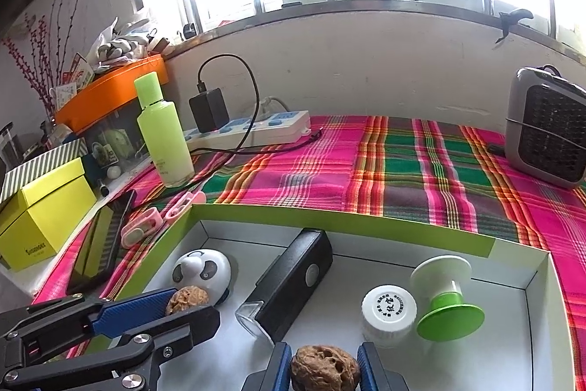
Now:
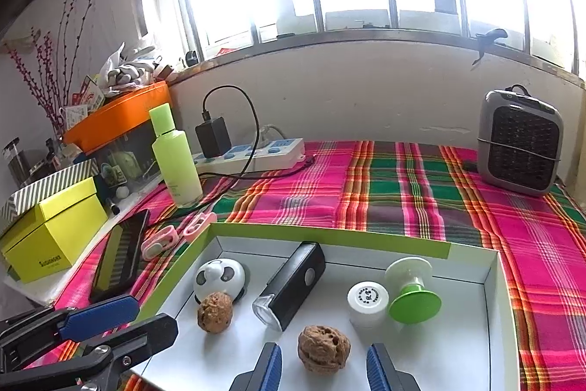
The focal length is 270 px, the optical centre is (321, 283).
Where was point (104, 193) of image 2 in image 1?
[94, 174]
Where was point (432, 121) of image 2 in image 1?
[451, 100]
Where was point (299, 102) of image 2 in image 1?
[305, 74]
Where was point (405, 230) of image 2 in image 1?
[430, 217]
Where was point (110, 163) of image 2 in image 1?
[101, 142]
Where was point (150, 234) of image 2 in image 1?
[134, 217]
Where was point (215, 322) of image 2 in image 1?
hidden
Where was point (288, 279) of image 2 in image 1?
[284, 278]
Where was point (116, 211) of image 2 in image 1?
[105, 192]
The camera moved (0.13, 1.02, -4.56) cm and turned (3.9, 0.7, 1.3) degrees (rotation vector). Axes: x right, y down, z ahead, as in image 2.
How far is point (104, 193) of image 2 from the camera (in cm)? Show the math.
Match in image 1: (94, 174)
Lens distortion: too large to triangulate
Depth ≈ 43.6 cm
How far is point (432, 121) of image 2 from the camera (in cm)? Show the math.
Match in image 1: (451, 100)
Lens distortion: too large to triangulate
Depth ≈ 43.0 cm
